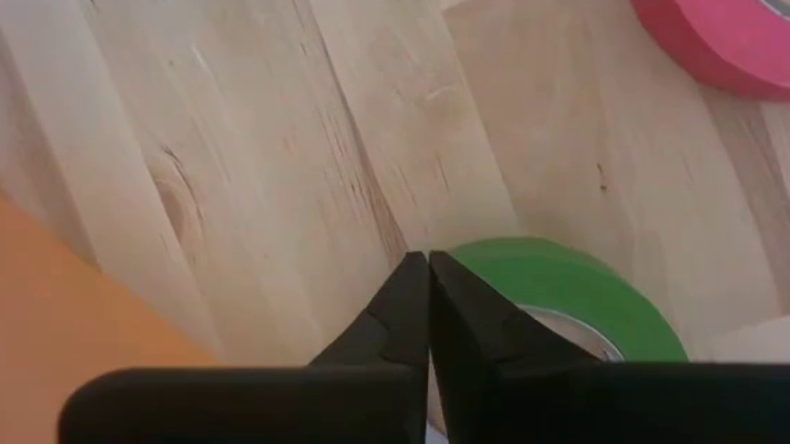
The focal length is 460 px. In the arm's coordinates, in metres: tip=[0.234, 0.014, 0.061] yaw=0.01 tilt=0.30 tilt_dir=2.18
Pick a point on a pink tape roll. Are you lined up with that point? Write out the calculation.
Pink tape roll: at (756, 48)
Where the gripper would land: (442, 218)
Error right in the image ≈ 0.094 m
Error up in the image ≈ 0.059 m
Image right, in the arm's axes = (cos(yaw), sin(yaw)) = (cos(0.01), sin(0.01)) = (1.000, 0.010)
Image up, in the arm's axes = (-sin(yaw), cos(yaw)) = (-0.010, 1.000)
Move = error right * image right + error up * image up = 0.094 * (1.000, 0.010) + 0.059 * (-0.010, 1.000) = (0.093, 0.060) m
Goal = tip + move = (0.234, 0.014) + (0.093, 0.060) = (0.327, 0.074) m
Length of the move = sqrt(0.093^2 + 0.060^2) = 0.111 m
Lined up (within 0.02 m)? 0.111 >= 0.02, so no
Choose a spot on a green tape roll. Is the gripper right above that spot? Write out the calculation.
Green tape roll: at (547, 275)
Where the gripper would land: (442, 218)
Error right in the image ≈ 0.036 m
Error up in the image ≈ -0.013 m
Image right, in the arm's axes = (cos(yaw), sin(yaw)) = (cos(0.01), sin(0.01)) = (1.000, 0.010)
Image up, in the arm's axes = (-sin(yaw), cos(yaw)) = (-0.010, 1.000)
Move = error right * image right + error up * image up = 0.036 * (1.000, 0.010) + (-0.013) * (-0.010, 1.000) = (0.036, -0.013) m
Goal = tip + move = (0.234, 0.014) + (0.036, -0.013) = (0.270, 0.001) m
Length of the move = sqrt(0.036^2 + (-0.013)^2) = 0.038 m
Lined up (within 0.02 m)? 0.038 >= 0.02, so no
